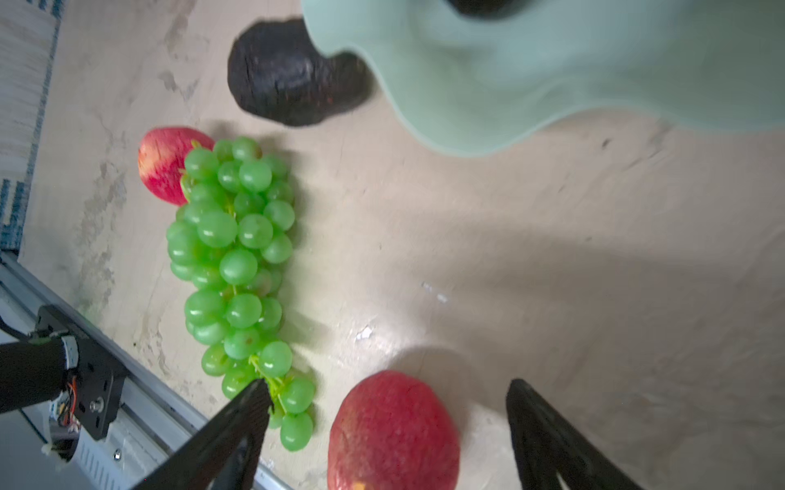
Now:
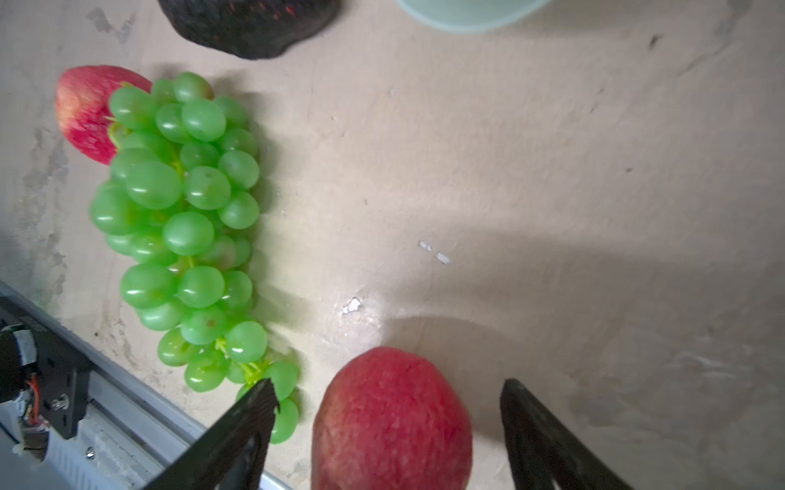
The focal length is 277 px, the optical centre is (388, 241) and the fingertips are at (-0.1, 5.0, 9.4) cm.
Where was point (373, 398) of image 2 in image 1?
[380, 410]
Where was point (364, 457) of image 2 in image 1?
[372, 455]
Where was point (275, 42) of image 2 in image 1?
[314, 117]
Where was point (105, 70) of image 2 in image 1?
[179, 131]
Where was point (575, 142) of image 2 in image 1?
[548, 213]
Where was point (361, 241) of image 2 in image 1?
[374, 279]
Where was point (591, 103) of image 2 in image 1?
[560, 185]
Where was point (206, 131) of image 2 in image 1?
[256, 185]
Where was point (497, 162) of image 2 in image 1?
[487, 223]
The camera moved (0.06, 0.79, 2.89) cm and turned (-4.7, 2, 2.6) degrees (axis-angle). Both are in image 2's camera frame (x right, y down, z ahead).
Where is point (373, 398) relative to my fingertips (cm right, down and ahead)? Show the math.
Same point in image 1: (380, 410)
Lens distortion: small, but non-square pixels can throw off triangulation
Depth by eye ≈ 9.1 cm
Right of the camera ≈ -0.5 cm
Down from the camera ≈ 4.8 cm
From the fingertips = (right, down, depth) - fingertips = (-0.5, 4.8, 9.1) - (-0.1, 5.0, 9.4) = (-0.4, -0.2, -0.3) cm
Between the fingers? yes
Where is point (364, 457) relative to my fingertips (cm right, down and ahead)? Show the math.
Same point in image 1: (372, 455)
Lens distortion: small, but non-square pixels can throw off triangulation
Depth by eye ≈ 8.1 cm
Right of the camera ≈ -0.7 cm
Down from the camera ≈ 5.9 cm
From the fingertips = (right, down, depth) - fingertips = (-0.7, 5.9, 8.1) - (-0.1, 5.0, 9.4) = (-0.6, 0.9, -1.3) cm
Between the fingers? yes
